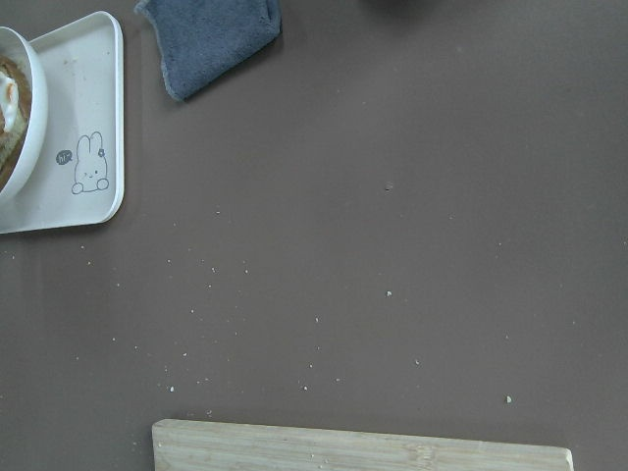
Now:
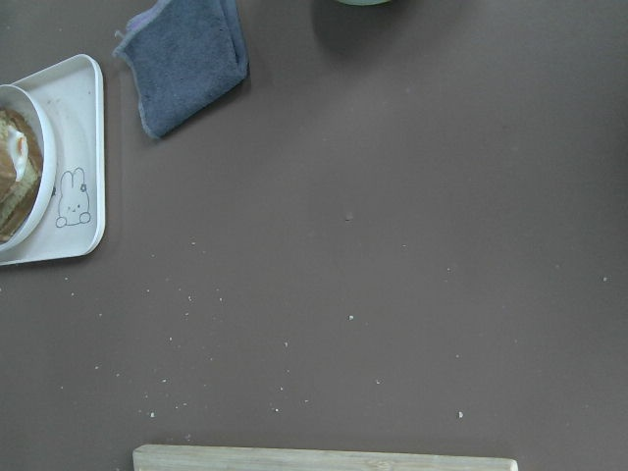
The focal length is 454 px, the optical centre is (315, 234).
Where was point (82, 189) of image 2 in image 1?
[100, 154]
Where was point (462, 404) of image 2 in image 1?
[511, 388]
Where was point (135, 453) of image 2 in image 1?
[155, 428]
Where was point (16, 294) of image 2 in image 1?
[30, 263]
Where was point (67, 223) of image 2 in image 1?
[83, 189]
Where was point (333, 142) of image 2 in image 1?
[374, 105]
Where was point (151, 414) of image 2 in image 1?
[171, 388]
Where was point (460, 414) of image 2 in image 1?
[509, 399]
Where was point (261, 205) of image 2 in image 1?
[293, 173]
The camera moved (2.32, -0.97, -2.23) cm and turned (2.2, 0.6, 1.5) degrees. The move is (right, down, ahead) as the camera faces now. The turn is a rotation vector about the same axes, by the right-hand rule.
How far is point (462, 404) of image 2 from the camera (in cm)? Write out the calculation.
Match in image 1: (511, 388)
Lens distortion: small
Without the rotation = (511, 388) rotated by (-2.2, -0.6, -1.5) degrees = (512, 402)
Shift in x = 512 − 462 = 50 px
Pixels from centre = 512 − 315 = 197 px
Depth = (focal length × move right − pixels from centre × move ahead) ÷ shift = (454 × 2.32 − 197 × (-2.23)) ÷ 50 = (1053.28 − (-439.31)) ÷ 50 = 1492.59 ÷ 50 = 29.9 cm
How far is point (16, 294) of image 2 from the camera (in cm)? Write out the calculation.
Match in image 1: (30, 263)
Lens distortion: small
Without the rotation = (30, 263) rotated by (-2.2, -0.6, -1.5) degrees = (23, 288)
Shift in x = 23 − 16 = 7 px, too small to triangulate
Depth ≈ 54.9 cm
